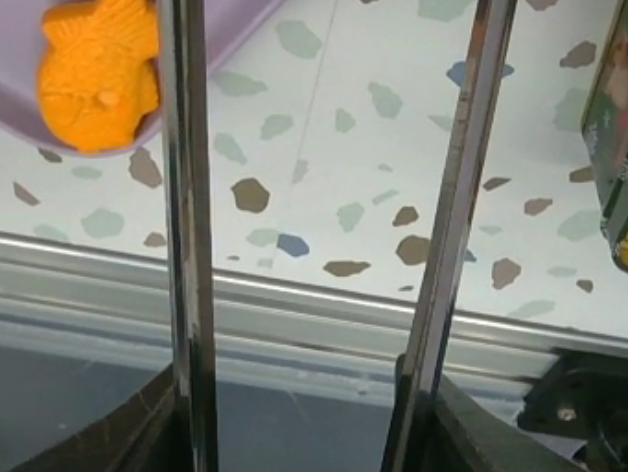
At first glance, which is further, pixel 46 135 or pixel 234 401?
pixel 234 401

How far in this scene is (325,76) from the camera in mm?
234

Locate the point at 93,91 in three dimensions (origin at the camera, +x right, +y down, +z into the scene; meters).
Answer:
(-0.067, -0.043, 0.221)

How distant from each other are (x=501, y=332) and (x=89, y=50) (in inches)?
8.62

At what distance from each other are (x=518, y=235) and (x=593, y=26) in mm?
93

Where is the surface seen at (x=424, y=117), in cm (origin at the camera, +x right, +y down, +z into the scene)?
(3.7, -3.9, 24.4)

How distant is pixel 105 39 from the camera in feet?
0.69

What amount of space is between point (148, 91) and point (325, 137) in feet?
0.20

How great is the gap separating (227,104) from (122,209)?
73mm

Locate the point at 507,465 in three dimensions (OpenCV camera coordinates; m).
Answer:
(0.023, 0.028, 0.086)

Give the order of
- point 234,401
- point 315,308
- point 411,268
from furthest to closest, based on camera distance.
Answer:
point 234,401, point 315,308, point 411,268

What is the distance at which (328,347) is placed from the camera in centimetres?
35.5

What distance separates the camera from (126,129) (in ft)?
0.77

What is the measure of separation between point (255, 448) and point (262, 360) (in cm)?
10.7

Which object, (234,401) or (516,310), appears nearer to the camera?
(516,310)

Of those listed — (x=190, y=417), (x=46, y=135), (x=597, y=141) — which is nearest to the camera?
(x=190, y=417)

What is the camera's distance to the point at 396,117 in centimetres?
24.5

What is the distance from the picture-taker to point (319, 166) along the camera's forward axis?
10.43 inches

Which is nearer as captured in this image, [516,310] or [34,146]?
[34,146]

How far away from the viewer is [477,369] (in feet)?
1.19

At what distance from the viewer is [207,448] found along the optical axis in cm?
11.7

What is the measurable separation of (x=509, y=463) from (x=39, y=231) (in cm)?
26.0

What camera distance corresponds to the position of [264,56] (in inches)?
9.05
